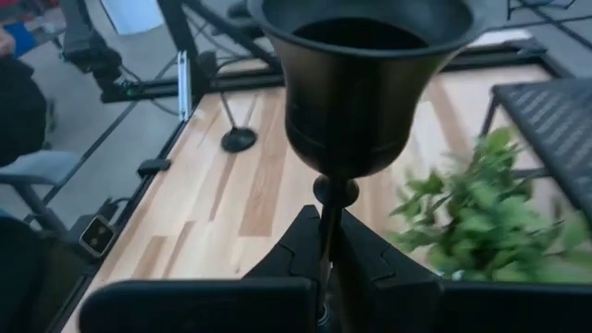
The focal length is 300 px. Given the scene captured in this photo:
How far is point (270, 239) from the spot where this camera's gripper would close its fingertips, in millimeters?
292

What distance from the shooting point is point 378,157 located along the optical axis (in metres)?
0.07

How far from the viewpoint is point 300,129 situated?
0.242ft

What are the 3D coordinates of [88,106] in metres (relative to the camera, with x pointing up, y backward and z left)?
(0.514, -2.497, 1.732)

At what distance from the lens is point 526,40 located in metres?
0.63

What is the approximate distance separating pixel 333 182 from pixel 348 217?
0.02 m

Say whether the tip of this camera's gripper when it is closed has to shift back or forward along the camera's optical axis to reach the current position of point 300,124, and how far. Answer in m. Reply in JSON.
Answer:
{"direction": "back", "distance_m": 0.036}

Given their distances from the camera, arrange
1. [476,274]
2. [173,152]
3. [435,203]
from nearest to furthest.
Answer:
[476,274] → [435,203] → [173,152]

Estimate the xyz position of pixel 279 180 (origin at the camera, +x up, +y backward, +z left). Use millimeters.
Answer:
(-19, -463, 25)

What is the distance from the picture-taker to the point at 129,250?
0.41 metres

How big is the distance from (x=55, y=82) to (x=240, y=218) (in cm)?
357.5

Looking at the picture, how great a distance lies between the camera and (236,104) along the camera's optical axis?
64.9cm

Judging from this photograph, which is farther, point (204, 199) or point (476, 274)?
point (204, 199)

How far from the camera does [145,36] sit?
350.8 centimetres

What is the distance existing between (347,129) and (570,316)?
4.6 cm

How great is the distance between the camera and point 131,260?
1.292 feet

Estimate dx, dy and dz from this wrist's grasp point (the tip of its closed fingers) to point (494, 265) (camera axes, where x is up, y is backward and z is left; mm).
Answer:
(-51, -104, -131)

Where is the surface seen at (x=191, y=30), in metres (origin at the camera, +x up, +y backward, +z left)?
(0.280, -0.612, 0.214)

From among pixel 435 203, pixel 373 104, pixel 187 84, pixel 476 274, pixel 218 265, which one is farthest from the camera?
pixel 187 84

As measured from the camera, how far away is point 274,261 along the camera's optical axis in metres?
0.07

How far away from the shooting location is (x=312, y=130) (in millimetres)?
71

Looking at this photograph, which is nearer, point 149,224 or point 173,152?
point 149,224

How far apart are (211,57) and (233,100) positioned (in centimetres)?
21.8

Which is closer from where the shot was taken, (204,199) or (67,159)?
(204,199)

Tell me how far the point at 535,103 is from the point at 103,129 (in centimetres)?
252.3

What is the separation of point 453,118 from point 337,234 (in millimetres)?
506

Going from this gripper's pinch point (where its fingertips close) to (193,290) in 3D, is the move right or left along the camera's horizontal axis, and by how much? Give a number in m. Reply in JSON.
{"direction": "left", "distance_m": 0.022}
